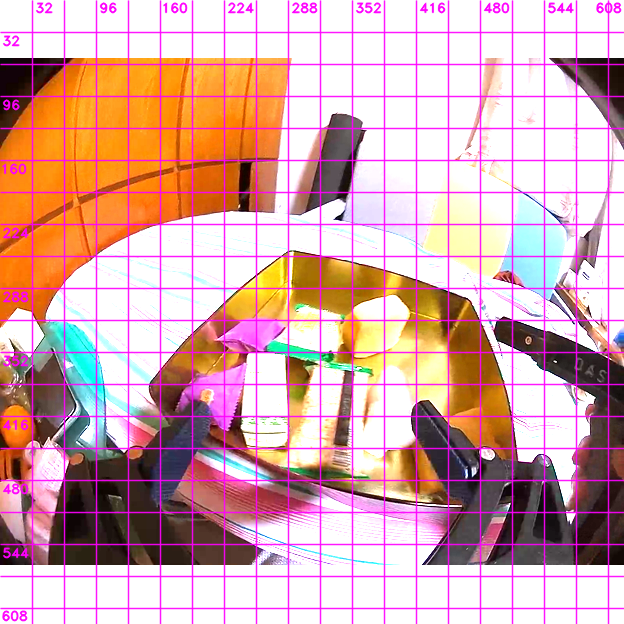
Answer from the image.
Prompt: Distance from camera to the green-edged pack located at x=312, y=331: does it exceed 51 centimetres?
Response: no

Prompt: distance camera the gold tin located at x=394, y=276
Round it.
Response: 31 centimetres

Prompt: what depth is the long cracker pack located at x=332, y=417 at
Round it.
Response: 16 centimetres

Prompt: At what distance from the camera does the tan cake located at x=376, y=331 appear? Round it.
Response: 23 centimetres

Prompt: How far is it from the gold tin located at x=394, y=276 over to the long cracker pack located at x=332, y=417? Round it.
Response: 22 centimetres

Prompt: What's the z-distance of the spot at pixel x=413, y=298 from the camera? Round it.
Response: 31 centimetres

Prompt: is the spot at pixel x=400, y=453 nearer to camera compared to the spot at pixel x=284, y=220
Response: yes

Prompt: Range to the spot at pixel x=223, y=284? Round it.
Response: 33 centimetres

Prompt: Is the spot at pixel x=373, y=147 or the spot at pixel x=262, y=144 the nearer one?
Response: the spot at pixel x=373, y=147

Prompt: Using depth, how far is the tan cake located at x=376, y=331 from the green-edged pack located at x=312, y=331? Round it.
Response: 6 centimetres

